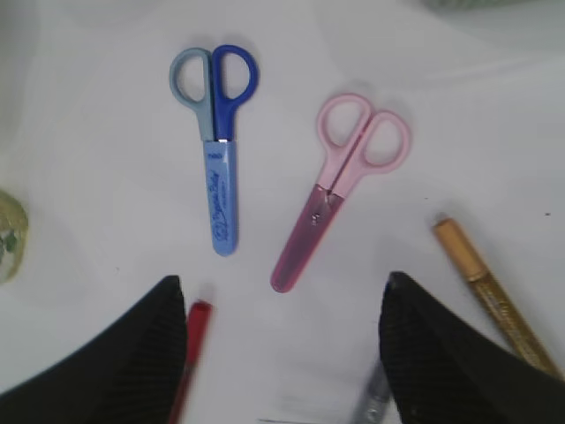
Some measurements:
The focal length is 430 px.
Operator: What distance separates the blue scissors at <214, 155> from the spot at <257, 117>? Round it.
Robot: Around 0.03 metres.
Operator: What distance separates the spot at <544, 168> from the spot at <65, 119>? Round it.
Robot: Around 0.28 metres.
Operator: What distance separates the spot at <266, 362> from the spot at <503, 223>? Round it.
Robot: Around 0.16 metres.
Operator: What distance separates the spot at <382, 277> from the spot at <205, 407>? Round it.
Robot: Around 0.15 metres.
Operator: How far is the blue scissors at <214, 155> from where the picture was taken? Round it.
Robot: 0.26 metres, roughly.
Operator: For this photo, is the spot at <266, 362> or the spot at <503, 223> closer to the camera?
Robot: The spot at <503, 223> is closer.
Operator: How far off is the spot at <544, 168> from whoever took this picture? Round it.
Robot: I'd estimate 0.22 metres.
